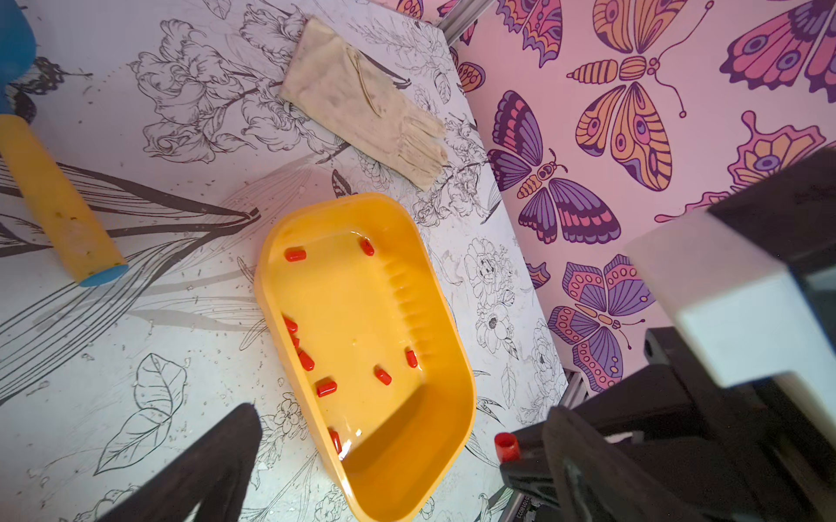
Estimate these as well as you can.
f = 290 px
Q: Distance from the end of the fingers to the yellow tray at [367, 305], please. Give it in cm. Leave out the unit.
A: 23.2
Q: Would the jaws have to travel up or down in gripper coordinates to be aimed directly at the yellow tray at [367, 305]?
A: down
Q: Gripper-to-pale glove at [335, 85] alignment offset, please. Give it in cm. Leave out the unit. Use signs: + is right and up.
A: (-8.5, 10.0)
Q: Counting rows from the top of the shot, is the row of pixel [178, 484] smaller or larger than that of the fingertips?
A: larger
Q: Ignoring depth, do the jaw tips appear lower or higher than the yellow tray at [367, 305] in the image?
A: lower
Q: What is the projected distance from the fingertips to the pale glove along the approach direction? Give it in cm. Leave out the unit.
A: 35.1
